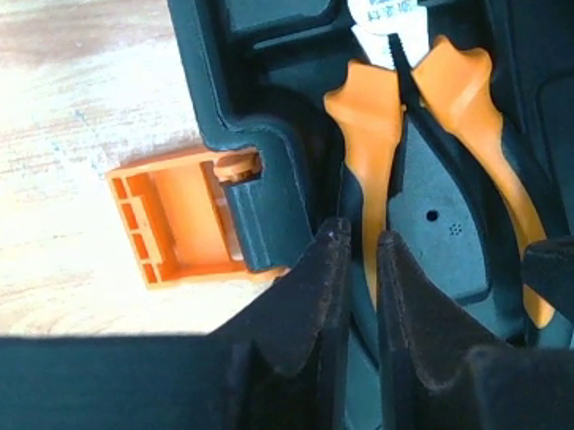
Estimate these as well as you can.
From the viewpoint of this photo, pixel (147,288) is 19.3 centimeters away.
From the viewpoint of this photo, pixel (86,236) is 18.9 centimeters away.
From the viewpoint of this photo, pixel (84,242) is 19.0 centimeters away.
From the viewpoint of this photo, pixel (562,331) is 16.1 centimeters away.
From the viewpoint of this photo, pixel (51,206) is 18.7 centimeters away.
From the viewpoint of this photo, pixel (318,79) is 16.1 centimeters away.
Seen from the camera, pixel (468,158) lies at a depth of 15.7 centimeters.
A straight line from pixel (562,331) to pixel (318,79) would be 9.4 centimeters long.
